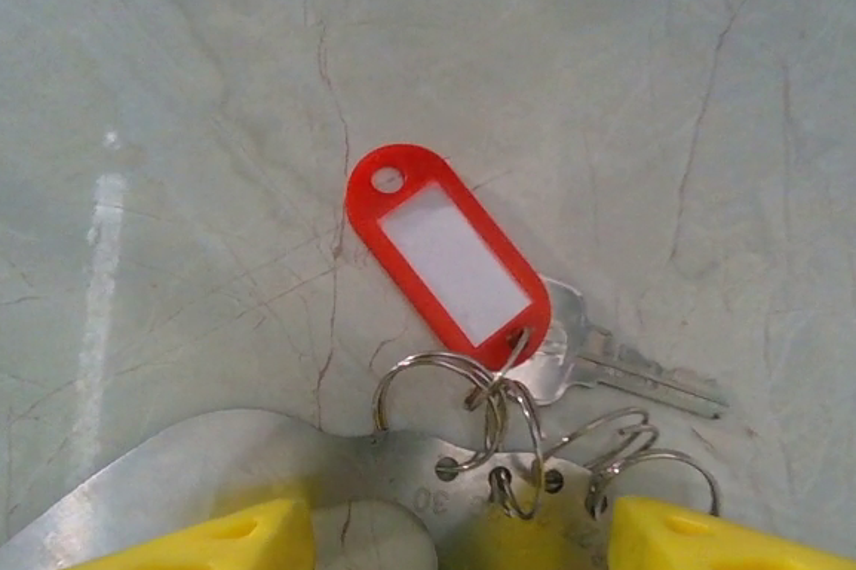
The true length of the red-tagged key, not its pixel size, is 4.9 cm.
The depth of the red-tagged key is 11.1 cm.
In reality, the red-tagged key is 2.3 cm wide.
